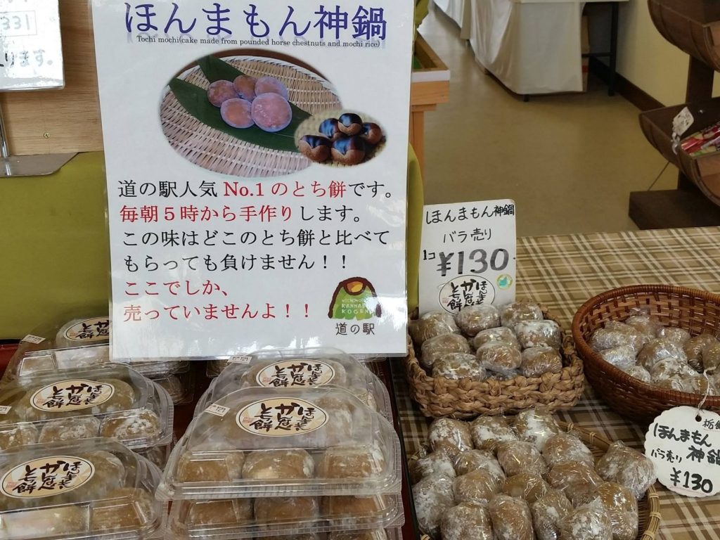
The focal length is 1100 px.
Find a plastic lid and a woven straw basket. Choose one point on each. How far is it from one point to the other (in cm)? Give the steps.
Plastic lid: pixel (285, 447), depth: about 94.8 cm
Woven straw basket: pixel (496, 389), depth: about 109.3 cm
Offset in the image plane: about 20.2 cm
Depth offset = 109.3 - 94.8 = 14.5 cm
Distance = sqrt(offset in the image plane^2 + depth offset^2) = sqrt(20.2^2 + 14.5^2) = 24.9 cm
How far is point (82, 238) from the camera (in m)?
1.154
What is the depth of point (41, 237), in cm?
114.8
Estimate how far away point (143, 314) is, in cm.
108.1
